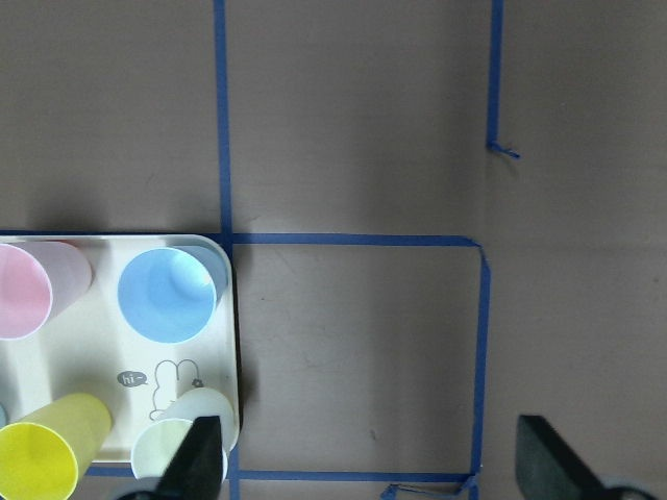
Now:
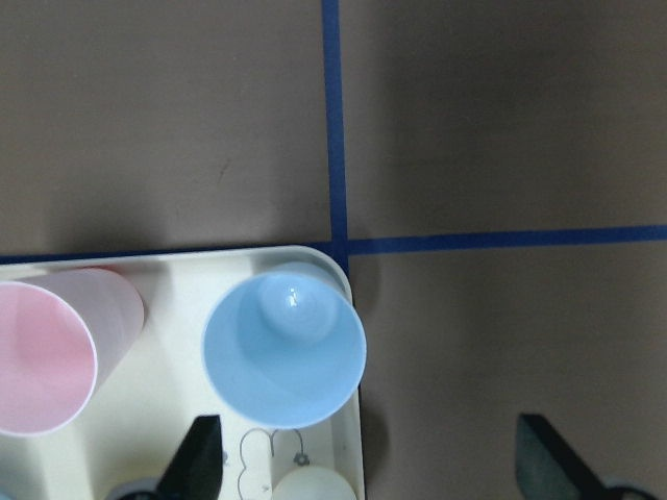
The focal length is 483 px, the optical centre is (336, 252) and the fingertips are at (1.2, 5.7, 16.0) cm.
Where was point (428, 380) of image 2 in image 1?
[287, 335]
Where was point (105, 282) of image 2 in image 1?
[65, 251]
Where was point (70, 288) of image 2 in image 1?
[37, 251]
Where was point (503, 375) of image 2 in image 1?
[343, 335]
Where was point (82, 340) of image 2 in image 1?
[48, 290]
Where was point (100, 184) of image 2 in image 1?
[65, 184]
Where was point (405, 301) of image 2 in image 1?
[271, 278]
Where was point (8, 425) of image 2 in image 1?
out of view
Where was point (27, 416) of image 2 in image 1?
[6, 330]
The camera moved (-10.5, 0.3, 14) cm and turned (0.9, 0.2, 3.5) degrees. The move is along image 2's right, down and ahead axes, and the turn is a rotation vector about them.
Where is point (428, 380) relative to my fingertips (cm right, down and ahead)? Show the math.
Same point in image 1: (287, 335)
Lens distortion: small
Corrected for the turn = (287, 335) rotated by (-0.9, -0.2, -3.5) degrees = (291, 346)
Disparity in x = 291 − 428 = -137 px
Pixels from centre = 291 − 336 = -45 px
Depth = (focal length × move right − pixels from centre × move ahead) ÷ disparity = (483 × (-10.5) − (-45) × 14) ÷ (-137) = (-5071.5 − (-630)) ÷ (-137) = -4441.5 ÷ (-137) = 32.4 cm
Right of the camera = (x − centre x) × depth ÷ focal length = (428 − 336) × 32.4 ÷ 483 = 6.2 cm
Down from the camera = (y − centre y) × depth ÷ focal length = (380 − 252) × 32.4 ÷ 483 = 8.6 cm
From the fingertips = (right, down, depth) − fingertips = (6.2, 8.6, 32.4) − (1.2, 5.7, 16.0) = (5.0, 2.9, 16.4) cm
Between the fingers? no
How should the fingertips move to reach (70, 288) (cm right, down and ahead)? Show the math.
Same point in image 1: (37, 251)
Lens distortion: small
Corrected for the turn = (37, 251) rotated by (-0.9, -0.2, -3.5) degrees = (35, 277)
Disparity in x = 35 − 70 = -35 px
Pixels from centre = 35 − 336 = -301 px
Depth = (focal length × move right − pixels from centre × move ahead) ÷ disparity = (483 × (-10.5) − (-301) × 14) ÷ (-35) = (-5071.5 − (-4214)) ÷ (-35) = -857.5 ÷ (-35) = 24.5 cm
Right of the camera = (x − centre x) × depth ÷ focal length = (70 − 336) × 24.5 ÷ 483 = -13.5 cm
Down from the camera = (y − centre y) × depth ÷ focal length = (288 − 252) × 24.5 ÷ 483 = 1.8 cm
From the fingertips = (right, down, depth) − fingertips = (-13.5, 1.8, 24.5) − (1.2, 5.7, 16.0) = (-14.7, -3.9, 8.5) cm
Between the fingers? no
